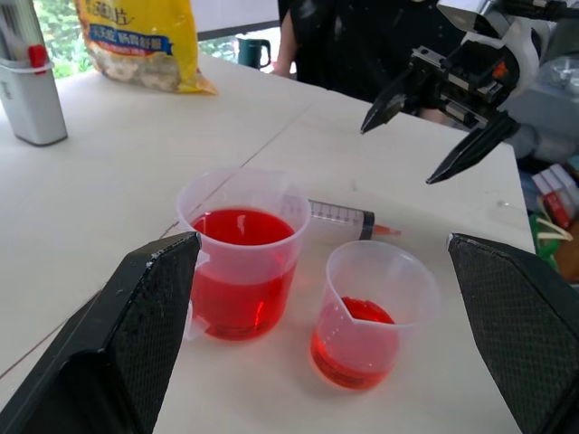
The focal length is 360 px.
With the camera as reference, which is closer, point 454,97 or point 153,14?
point 454,97

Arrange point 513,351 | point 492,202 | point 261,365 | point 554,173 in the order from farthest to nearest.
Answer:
point 554,173, point 492,202, point 261,365, point 513,351

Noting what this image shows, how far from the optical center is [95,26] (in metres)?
0.528

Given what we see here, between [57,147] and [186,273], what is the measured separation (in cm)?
44.4

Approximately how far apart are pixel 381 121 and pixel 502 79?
0.097 m

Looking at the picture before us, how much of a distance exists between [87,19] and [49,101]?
0.687 feet

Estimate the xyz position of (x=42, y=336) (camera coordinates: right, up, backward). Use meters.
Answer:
(-0.181, -0.085, -0.256)

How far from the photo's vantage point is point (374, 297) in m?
0.283

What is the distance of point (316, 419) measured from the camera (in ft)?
0.794

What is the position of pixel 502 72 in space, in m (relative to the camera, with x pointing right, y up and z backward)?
(0.162, 0.113, -0.269)

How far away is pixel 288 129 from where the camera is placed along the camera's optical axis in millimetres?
570

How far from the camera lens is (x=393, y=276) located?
0.879 feet

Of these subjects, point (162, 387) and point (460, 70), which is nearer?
point (162, 387)

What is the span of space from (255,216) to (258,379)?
123 mm

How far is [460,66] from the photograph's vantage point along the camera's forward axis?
0.884 feet

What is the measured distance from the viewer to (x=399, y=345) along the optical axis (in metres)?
0.232

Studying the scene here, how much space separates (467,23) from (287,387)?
309 millimetres

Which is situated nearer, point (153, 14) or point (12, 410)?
point (12, 410)

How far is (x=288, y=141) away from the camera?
0.538 m

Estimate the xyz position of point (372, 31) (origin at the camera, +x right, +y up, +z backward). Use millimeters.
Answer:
(205, 481, -892)

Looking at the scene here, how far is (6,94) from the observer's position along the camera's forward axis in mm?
394

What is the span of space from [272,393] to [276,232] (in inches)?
4.60

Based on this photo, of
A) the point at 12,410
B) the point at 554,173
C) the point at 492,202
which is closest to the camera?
the point at 12,410
